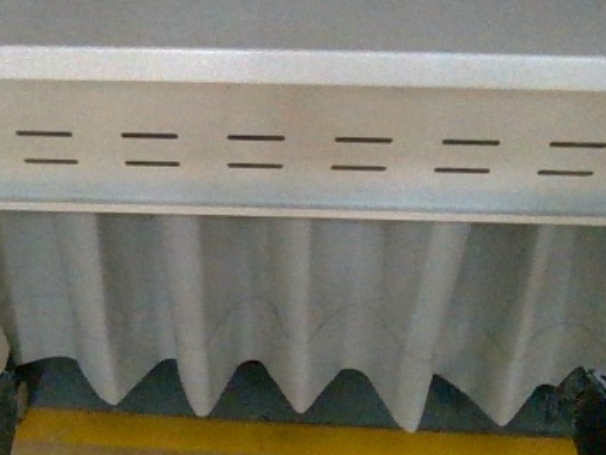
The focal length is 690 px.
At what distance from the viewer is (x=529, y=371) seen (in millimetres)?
786

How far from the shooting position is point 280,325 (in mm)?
761

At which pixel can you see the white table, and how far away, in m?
(272, 16), 0.458 m

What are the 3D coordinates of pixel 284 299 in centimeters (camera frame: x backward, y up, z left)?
(-72.6, -7.6, 2.1)

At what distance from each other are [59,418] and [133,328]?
0.426 ft

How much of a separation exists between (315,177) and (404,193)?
84 millimetres

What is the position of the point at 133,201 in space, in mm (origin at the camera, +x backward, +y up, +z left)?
(-609, 23, 154)

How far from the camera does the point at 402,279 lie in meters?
0.71

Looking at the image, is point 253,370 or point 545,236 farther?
point 253,370

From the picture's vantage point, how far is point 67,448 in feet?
2.36

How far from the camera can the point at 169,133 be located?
554 mm

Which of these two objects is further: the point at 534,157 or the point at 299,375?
the point at 299,375

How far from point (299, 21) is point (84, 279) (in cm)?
36.6

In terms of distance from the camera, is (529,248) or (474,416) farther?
(474,416)

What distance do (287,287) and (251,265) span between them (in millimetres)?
52

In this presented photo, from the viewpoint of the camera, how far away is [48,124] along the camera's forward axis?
53.1cm

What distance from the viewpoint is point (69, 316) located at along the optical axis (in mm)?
765

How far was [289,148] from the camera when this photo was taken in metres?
0.58
